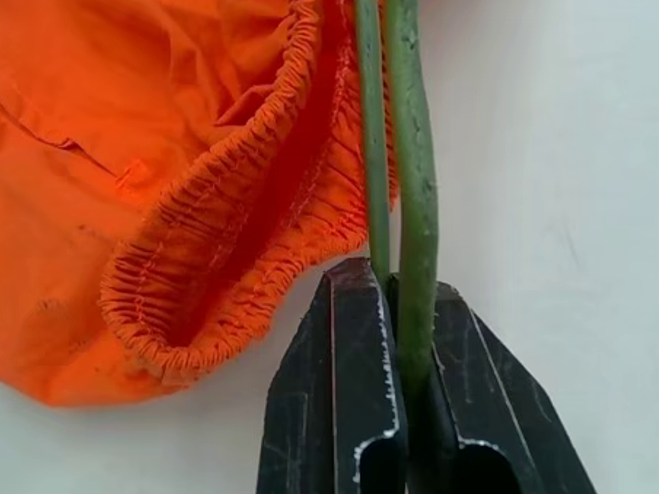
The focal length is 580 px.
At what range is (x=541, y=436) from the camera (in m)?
0.060

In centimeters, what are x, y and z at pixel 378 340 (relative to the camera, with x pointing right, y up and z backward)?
(0.6, -1.1, -6.7)

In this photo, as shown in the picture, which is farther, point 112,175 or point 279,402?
point 112,175

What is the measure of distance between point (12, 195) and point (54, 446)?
0.221 ft

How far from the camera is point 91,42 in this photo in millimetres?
157

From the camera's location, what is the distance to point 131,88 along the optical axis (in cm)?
15.3

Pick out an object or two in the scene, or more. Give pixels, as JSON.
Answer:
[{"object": "wire hanger", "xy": [410, 177]}]

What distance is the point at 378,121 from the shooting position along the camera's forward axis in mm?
85

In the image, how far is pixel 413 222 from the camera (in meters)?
0.068

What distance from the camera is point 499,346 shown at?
0.069 metres

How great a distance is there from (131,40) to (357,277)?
11.3 centimetres

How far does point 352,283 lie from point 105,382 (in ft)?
0.229

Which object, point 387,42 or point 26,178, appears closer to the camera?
point 387,42

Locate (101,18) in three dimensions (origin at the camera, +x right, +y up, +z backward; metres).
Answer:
(-0.062, 0.062, -0.157)

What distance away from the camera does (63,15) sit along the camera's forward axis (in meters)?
0.160

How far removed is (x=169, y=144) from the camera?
145mm

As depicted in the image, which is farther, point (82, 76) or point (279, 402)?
point (82, 76)

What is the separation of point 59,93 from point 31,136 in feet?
0.047
